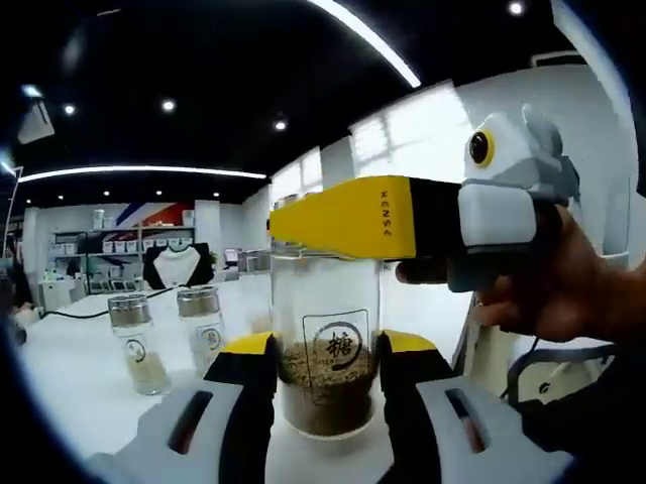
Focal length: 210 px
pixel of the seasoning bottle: x=325, y=348
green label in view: No
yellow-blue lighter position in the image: Not in this picture
